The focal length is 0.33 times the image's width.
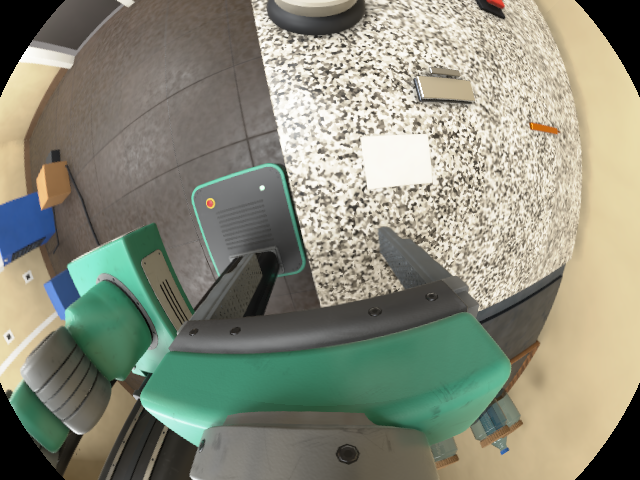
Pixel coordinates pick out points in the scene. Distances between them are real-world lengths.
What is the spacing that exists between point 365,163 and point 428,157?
0.09 m

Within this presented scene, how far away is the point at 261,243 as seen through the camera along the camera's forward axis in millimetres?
922

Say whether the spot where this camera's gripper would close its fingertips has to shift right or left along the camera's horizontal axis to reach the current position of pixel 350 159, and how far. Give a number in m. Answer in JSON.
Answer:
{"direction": "right", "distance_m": 0.038}

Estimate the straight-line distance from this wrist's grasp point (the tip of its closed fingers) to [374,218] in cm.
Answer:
10.8

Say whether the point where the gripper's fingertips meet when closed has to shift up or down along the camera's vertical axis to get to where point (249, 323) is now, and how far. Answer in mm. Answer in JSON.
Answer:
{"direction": "down", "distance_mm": 20}

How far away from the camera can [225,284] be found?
0.13 meters

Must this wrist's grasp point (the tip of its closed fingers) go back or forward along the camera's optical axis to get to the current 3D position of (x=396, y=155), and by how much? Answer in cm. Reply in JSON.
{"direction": "forward", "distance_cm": 4.3}

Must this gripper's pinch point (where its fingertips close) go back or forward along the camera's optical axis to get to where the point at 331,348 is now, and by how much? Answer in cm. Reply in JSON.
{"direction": "back", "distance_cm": 13.2}

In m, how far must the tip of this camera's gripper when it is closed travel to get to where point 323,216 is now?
0.08

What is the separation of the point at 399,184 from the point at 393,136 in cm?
6.0

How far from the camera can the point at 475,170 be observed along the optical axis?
0.23 meters

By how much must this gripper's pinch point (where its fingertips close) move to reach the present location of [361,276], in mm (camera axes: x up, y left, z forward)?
(-39, -59, 99)

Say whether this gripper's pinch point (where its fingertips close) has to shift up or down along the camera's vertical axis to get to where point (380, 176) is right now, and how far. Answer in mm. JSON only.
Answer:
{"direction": "up", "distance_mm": 87}

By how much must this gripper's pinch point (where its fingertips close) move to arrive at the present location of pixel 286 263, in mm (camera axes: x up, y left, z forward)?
(-96, 151, 770)

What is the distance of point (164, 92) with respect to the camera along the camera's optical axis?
847 millimetres

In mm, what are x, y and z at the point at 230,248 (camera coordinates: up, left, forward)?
(-40, 419, 928)

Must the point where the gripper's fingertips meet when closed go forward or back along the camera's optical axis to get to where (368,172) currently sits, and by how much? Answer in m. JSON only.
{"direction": "forward", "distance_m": 0.051}

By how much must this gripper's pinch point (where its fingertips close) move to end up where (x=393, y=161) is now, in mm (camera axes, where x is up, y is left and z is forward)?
(106, -90, 46)

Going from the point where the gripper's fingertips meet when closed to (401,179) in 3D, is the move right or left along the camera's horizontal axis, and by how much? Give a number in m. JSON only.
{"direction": "right", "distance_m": 0.102}

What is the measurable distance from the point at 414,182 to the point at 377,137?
0.237ft
